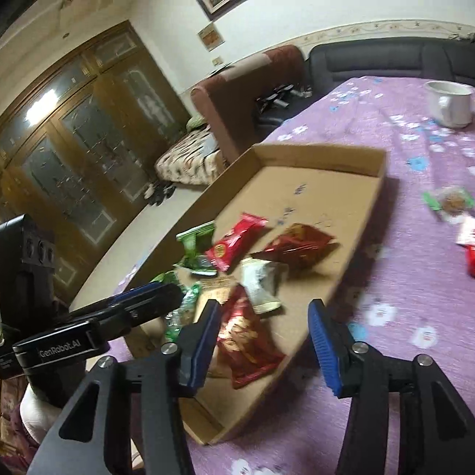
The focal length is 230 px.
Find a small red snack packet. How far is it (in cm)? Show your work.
Position in the image: (234, 244)
Opposite edges: (213, 265), (260, 217)
Size in the image = sqrt((260 - 213)^2 + (265 - 217)^2) = 67 px
Actual size: about 6.9 cm
Depth = focal length * actual size / size in the image = 230 * 6.9 / 67 = 23.7 cm
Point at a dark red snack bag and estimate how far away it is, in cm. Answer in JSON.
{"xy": [246, 347], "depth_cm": 14.0}
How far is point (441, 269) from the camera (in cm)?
13.9
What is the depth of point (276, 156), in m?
0.31
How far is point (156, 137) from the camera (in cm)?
261.6
